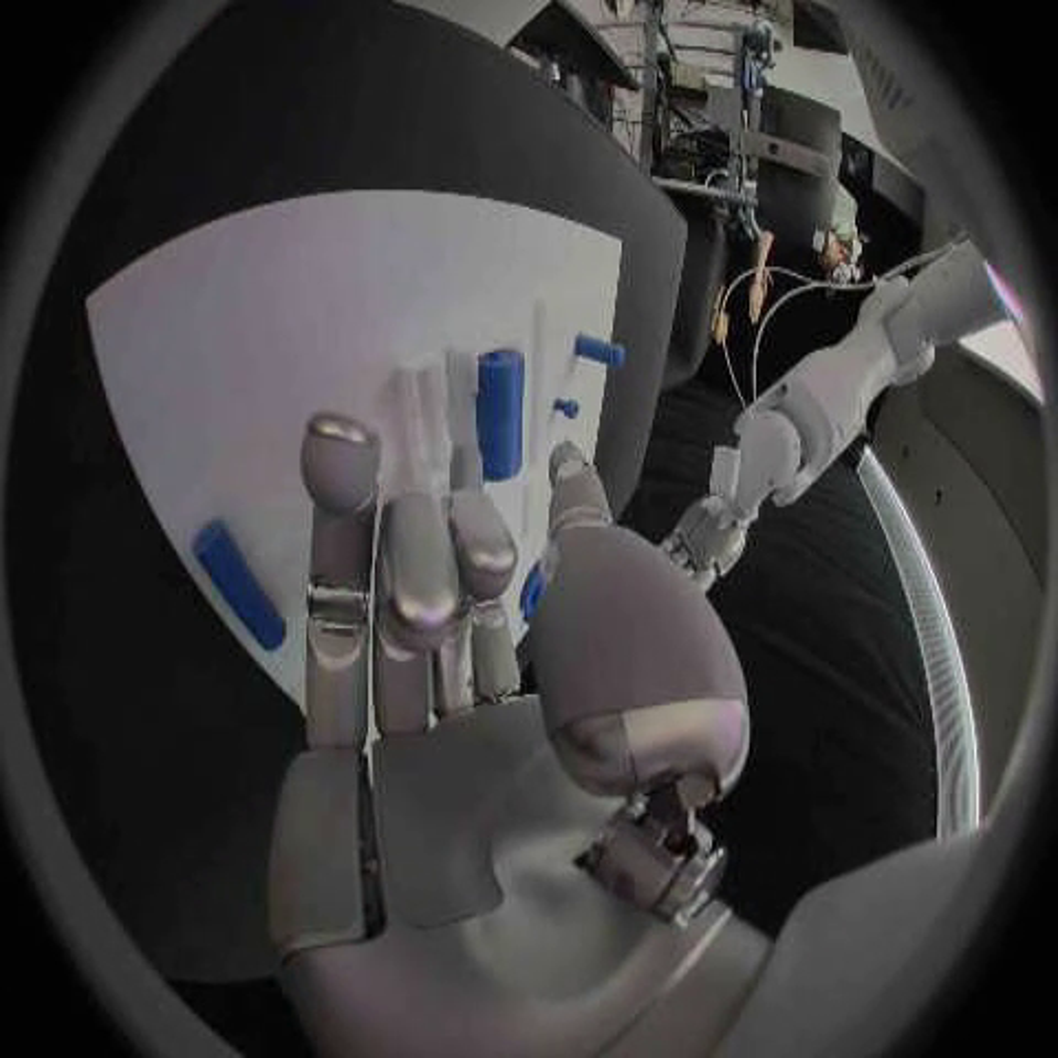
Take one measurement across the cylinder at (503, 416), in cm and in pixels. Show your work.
Actual size ≈ 2.4 cm
Edges: (477, 416), (521, 416)
Size in the image = 521 - 477 = 44 px
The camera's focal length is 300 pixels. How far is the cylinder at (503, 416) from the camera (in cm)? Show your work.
Distance from the camera = focal length * actual size / size in the image = 300 * 2.4 / 44 = 16.4 cm
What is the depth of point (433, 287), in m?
0.124
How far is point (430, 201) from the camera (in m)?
0.102
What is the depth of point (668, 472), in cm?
152.3
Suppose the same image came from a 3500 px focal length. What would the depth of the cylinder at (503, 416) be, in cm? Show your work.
Distance from the camera = focal length * actual size / size in the image = 3500 * 2.4 / 44 = 190.9 cm
